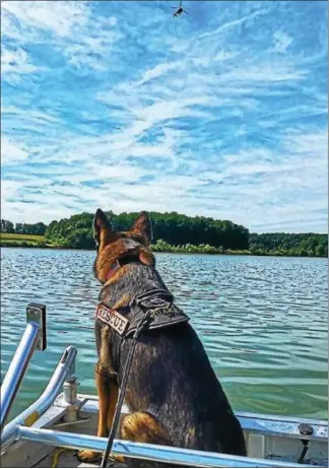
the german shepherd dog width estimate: 0.33 metres
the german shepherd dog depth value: 2.33 metres
